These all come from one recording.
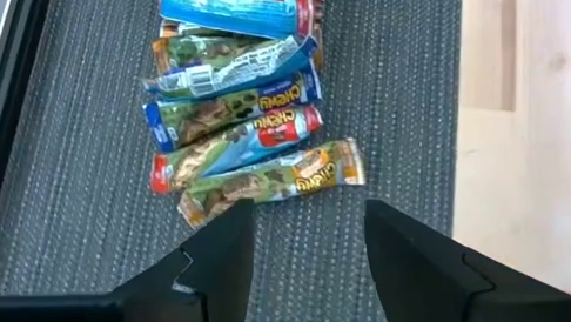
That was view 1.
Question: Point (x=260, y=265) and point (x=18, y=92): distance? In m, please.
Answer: 0.252

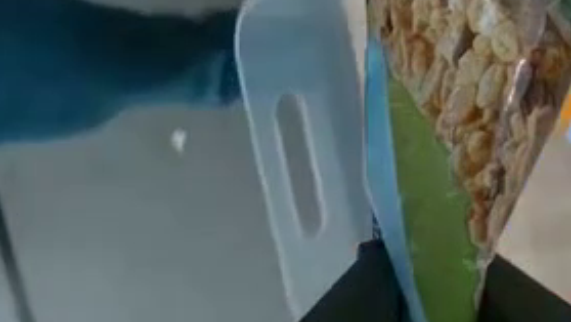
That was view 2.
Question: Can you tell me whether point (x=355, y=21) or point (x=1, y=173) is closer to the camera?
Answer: point (x=355, y=21)

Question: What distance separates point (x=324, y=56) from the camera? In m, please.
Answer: 0.314

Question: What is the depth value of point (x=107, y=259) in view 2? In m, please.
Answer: 1.474

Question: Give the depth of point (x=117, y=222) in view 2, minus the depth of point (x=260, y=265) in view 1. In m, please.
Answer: 1.143

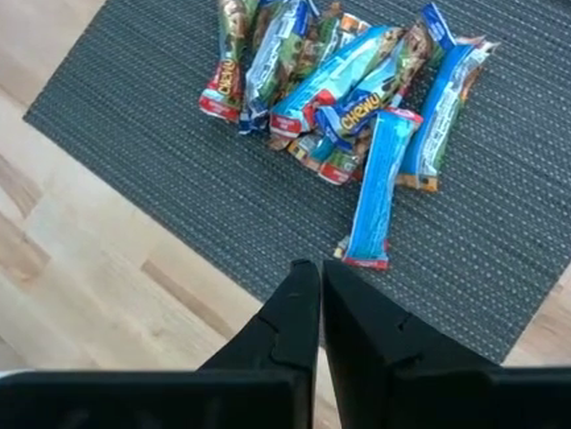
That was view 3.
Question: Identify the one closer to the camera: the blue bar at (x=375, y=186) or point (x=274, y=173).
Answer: blue bar at (x=375, y=186)

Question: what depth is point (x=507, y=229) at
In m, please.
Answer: 0.329

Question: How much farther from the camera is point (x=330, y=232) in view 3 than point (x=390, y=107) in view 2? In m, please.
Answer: 0.270

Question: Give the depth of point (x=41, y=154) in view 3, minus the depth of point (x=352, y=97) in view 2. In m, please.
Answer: 0.098

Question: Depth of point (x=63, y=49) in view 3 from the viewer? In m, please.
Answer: 0.438

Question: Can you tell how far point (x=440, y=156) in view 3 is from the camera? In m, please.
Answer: 0.331

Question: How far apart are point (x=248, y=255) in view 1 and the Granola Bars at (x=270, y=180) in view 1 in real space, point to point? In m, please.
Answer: 0.175

